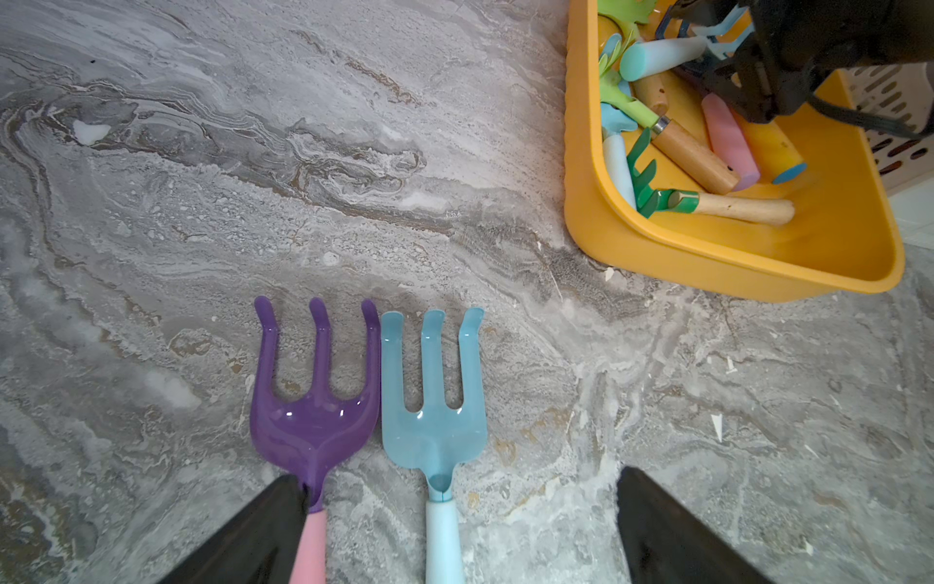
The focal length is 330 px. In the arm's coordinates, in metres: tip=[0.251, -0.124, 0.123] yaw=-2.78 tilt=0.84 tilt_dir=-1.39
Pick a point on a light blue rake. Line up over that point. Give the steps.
Light blue rake: pixel (434, 429)
Where the gripper would land: (424, 455)
Gap right in the image ~ 0.005 m
Gap up in the image ~ 0.013 m
Image right, in the arm's axes = (cos(yaw), sin(yaw)) = (cos(-2.78), sin(-2.78)) = (-0.935, -0.354)
Image up, in the arm's axes = (-sin(yaw), cos(yaw)) = (0.354, -0.935)
Move = gap right * image right + gap up * image up = 0.005 * (-0.935, -0.354) + 0.013 * (0.354, -0.935) = (0.000, -0.014) m
Goal = tip + move = (0.251, -0.124) + (0.000, -0.014) = (0.251, -0.138) m
Distance to move = sqrt(0.000**2 + (-0.014)**2) = 0.014 m
Already lined up (within 0.02 m)? 0.014 < 0.02, so yes
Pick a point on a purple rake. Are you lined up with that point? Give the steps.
Purple rake: pixel (313, 429)
Where the gripper would land: (424, 455)
Gap right in the image ~ -0.062 m
Gap up in the image ~ 0.014 m
Image right, in the arm's axes = (cos(yaw), sin(yaw)) = (cos(-2.78), sin(-2.78)) = (-0.935, -0.354)
Image up, in the arm's axes = (-sin(yaw), cos(yaw)) = (0.354, -0.935)
Move = gap right * image right + gap up * image up = -0.062 * (-0.935, -0.354) + 0.014 * (0.354, -0.935) = (0.063, 0.009) m
Goal = tip + move = (0.251, -0.124) + (0.063, 0.009) = (0.314, -0.115) m
Distance to move = sqrt(0.063**2 + 0.009**2) = 0.064 m
Lined up (within 0.02 m)? 0.064 >= 0.02, so no
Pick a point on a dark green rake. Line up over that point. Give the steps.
Dark green rake: pixel (645, 176)
Where the gripper would land: (424, 455)
Gap right in the image ~ 0.179 m
Gap up in the image ~ 0.201 m
Image right, in the arm's axes = (cos(yaw), sin(yaw)) = (cos(-2.78), sin(-2.78)) = (-0.935, -0.354)
Image up, in the arm's axes = (-sin(yaw), cos(yaw)) = (0.354, -0.935)
Move = gap right * image right + gap up * image up = 0.179 * (-0.935, -0.354) + 0.201 * (0.354, -0.935) = (-0.096, -0.251) m
Goal = tip + move = (0.251, -0.124) + (-0.096, -0.251) = (0.155, -0.375) m
Distance to move = sqrt((-0.096)**2 + (-0.251)**2) = 0.269 m
Already lined up (within 0.02 m)? 0.269 >= 0.02, so no
